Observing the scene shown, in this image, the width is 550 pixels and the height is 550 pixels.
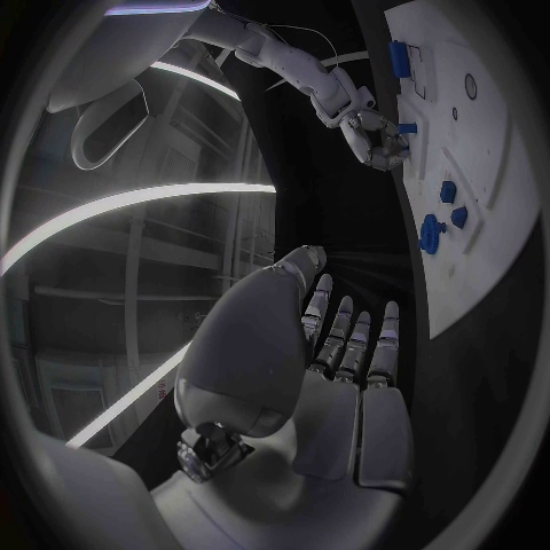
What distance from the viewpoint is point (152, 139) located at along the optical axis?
171.3 centimetres
